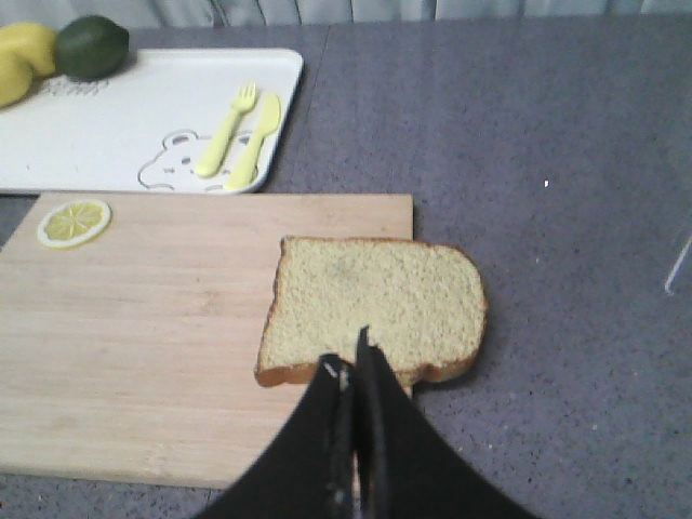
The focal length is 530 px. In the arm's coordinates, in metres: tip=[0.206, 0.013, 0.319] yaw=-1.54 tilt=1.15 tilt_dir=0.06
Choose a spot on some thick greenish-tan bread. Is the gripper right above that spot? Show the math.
Thick greenish-tan bread: pixel (373, 304)
Where the gripper would land: below the picture
Offset right in the picture ≈ 0.001 m
Offset up in the picture ≈ 0.159 m
Picture right, in the arm's axes = (cos(yaw), sin(yaw)) = (cos(-1.54), sin(-1.54)) = (0.031, -1.000)
Picture up, in the arm's axes = (-sin(yaw), cos(yaw)) = (1.000, 0.031)
Move = offset right · picture right + offset up · picture up = 0.001 · (0.031, -1.000) + 0.159 · (1.000, 0.031) = (0.159, 0.004) m
New position = tip + move = (0.206, 0.013) + (0.159, 0.004) = (0.365, 0.017) m
Length of the move = √(0.159² + 0.004²) = 0.159 m
Lined up (within 0.02 m)? 0.159 ≥ 0.02, so no
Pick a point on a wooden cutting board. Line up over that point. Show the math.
Wooden cutting board: pixel (152, 336)
Where the gripper would land: below the picture
Offset right in the picture ≈ -0.150 m
Offset up in the picture ≈ 0.156 m
Picture right, in the arm's axes = (cos(yaw), sin(yaw)) = (cos(-1.54), sin(-1.54)) = (0.031, -1.000)
Picture up, in the arm's axes = (-sin(yaw), cos(yaw)) = (1.000, 0.031)
Move = offset right · picture right + offset up · picture up = -0.150 · (0.031, -1.000) + 0.156 · (1.000, 0.031) = (0.151, 0.155) m
New position = tip + move = (0.206, 0.013) + (0.151, 0.155) = (0.357, 0.168) m
Length of the move = √(0.151² + 0.155²) = 0.216 m
Lined up already (within 0.02 m)? 0.216 ≥ 0.02, so no
